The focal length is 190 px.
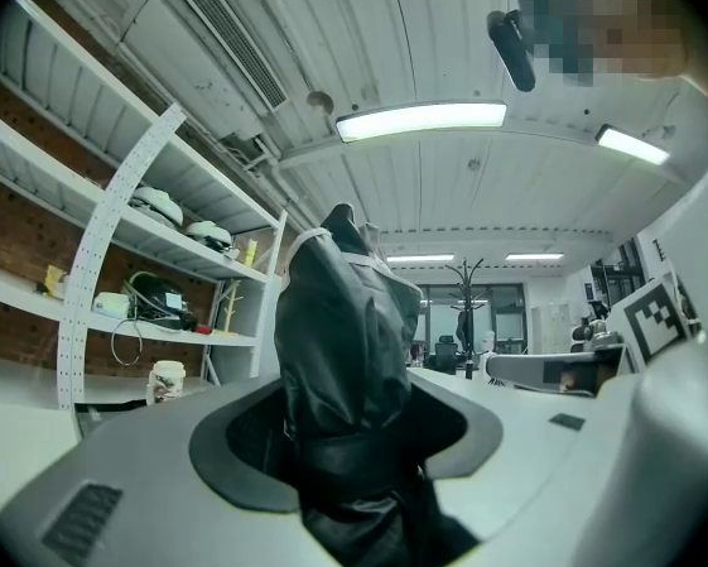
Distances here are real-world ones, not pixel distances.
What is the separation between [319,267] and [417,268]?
15.394 feet

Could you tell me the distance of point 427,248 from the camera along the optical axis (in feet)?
11.645

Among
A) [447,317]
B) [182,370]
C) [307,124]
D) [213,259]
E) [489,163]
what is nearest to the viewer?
[182,370]

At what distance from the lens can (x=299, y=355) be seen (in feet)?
0.269

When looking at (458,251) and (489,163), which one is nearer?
(489,163)

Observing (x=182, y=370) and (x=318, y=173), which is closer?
(x=182, y=370)

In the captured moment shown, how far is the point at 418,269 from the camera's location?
14.786 feet

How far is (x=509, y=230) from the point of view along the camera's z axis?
2585 mm

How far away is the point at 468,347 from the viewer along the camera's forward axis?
1.190 metres

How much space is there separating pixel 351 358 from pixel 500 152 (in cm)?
241.7

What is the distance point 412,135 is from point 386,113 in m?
0.387

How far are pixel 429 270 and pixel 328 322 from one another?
4.744 metres

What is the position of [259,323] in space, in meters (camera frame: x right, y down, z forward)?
(-0.597, 0.260, 1.118)

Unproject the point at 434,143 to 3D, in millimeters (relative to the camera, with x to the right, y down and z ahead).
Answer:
(792, -1339, 1515)

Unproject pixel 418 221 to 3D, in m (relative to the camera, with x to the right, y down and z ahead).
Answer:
(1.002, -0.952, 2.807)

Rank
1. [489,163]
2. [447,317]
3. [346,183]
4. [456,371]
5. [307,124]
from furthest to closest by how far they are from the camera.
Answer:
[447,317] > [456,371] > [346,183] > [489,163] > [307,124]

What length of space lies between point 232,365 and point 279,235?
3.321 feet

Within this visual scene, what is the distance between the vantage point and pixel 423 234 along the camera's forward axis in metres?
3.005

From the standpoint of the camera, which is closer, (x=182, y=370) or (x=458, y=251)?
(x=182, y=370)

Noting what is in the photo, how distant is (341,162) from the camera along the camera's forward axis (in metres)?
1.861

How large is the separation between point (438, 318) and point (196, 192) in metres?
4.739

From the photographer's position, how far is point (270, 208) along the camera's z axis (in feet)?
6.940

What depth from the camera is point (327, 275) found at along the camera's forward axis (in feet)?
0.289
